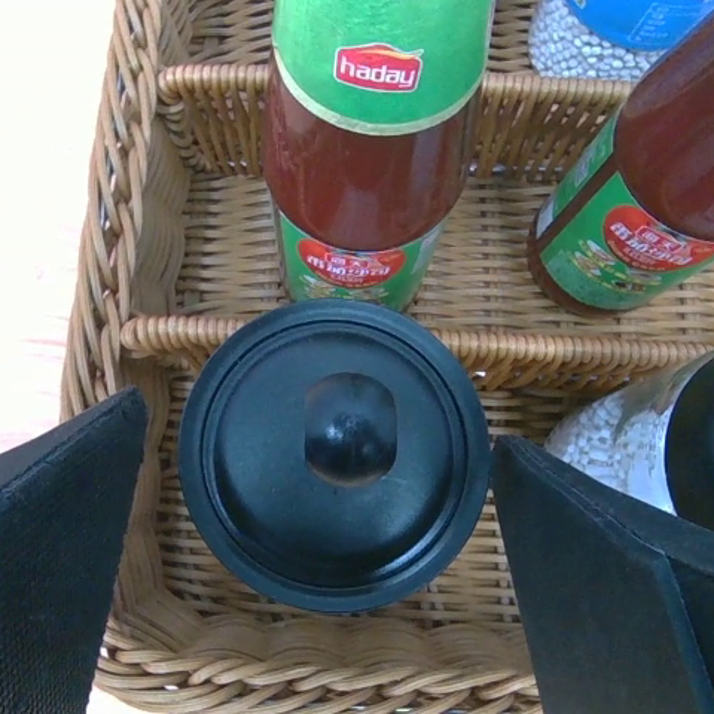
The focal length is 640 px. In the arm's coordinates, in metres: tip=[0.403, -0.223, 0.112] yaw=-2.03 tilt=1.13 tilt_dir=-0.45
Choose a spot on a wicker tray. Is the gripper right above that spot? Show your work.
Wicker tray: pixel (213, 650)
Spot straight below the gripper: (316, 443)
Gap right in the picture ≈ -0.029 m
Gap up in the picture ≈ -0.054 m
Picture right, in the arm's axes = (cos(yaw), sin(yaw)) = (cos(-2.03), sin(-2.03)) = (-0.443, -0.896)
Picture up, in the arm's axes = (-sin(yaw), cos(yaw)) = (0.896, -0.443)
Move = gap right × picture right + gap up × picture up = -0.029 × (-0.443, -0.896) + (-0.054) × (0.896, -0.443) = (-0.036, 0.050) m
New position = tip + move = (0.403, -0.223) + (-0.036, 0.050) = (0.367, -0.173) m
Length of the move = √((-0.036)² + 0.050²) = 0.062 m
Lined up (within 0.02 m)? 0.062 ≥ 0.02, so no
